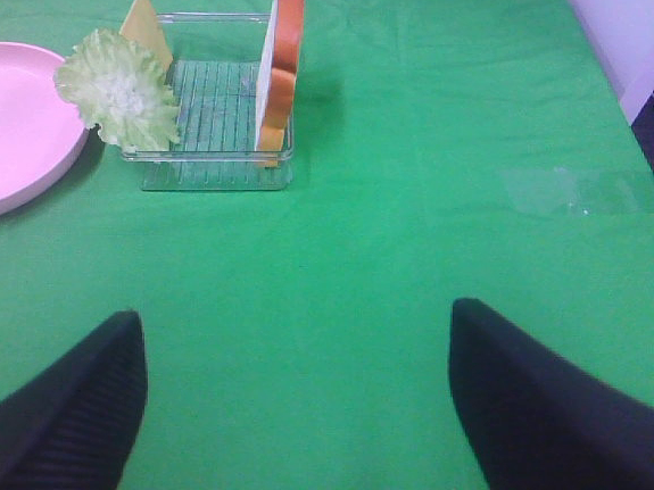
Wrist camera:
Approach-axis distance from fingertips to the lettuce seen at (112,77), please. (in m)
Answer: Roughly 0.351 meters.
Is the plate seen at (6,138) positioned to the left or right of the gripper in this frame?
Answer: Should be left.
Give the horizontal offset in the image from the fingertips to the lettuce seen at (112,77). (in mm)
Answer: About 132 millimeters left.
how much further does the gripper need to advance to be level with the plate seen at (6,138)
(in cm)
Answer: Still 36.9 centimeters.
